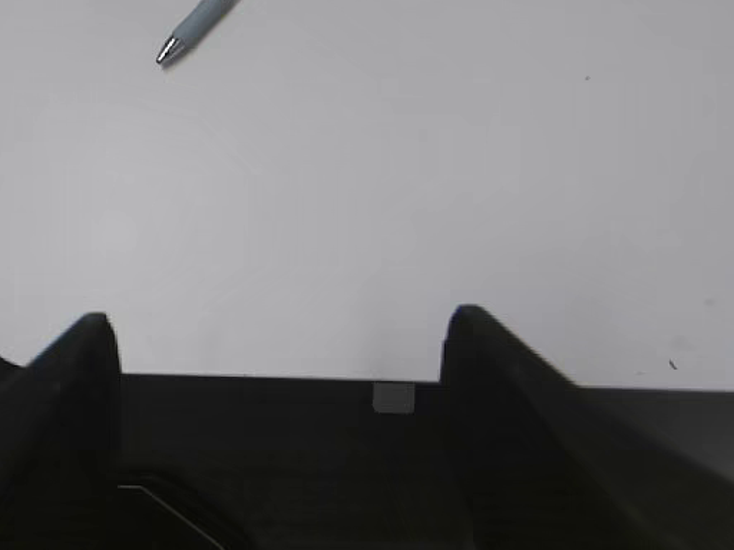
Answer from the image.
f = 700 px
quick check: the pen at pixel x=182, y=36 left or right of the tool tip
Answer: left
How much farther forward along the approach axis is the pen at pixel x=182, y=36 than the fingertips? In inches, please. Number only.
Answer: 10.5
